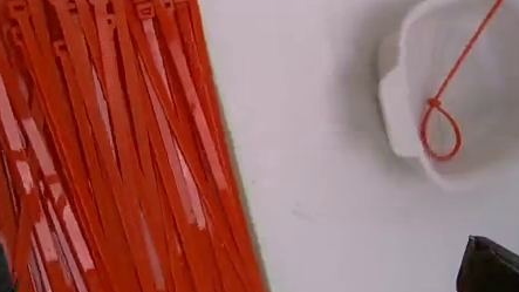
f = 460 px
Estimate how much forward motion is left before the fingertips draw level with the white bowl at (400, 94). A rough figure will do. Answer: 0.20 metres
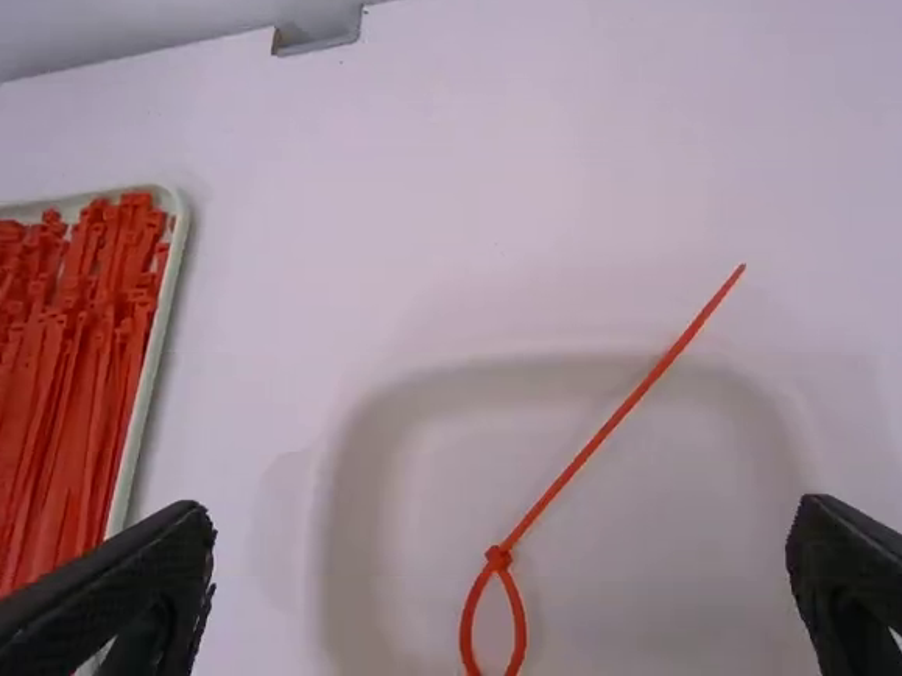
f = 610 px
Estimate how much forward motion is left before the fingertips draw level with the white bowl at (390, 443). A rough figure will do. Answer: 0.15 metres
